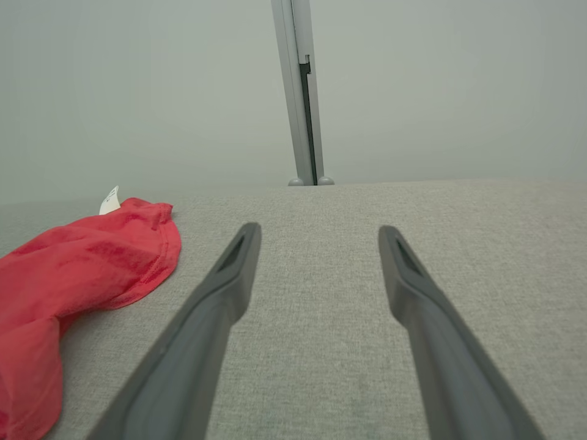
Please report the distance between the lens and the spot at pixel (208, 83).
In this image, the depth of the spot at pixel (208, 83) is roughly 624 mm.

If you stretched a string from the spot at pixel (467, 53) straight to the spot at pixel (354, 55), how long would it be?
The direct distance between the spot at pixel (467, 53) and the spot at pixel (354, 55) works out to 205 mm.

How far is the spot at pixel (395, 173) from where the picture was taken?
The range from the camera to the spot at pixel (395, 173) is 652 mm.

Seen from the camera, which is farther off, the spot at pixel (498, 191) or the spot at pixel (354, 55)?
Looking at the spot at pixel (498, 191) and the spot at pixel (354, 55), the one further back is the spot at pixel (354, 55).

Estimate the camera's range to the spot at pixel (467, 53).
The distance from the camera to the spot at pixel (467, 53) is 502 mm.

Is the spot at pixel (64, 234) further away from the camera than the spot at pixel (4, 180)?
No.

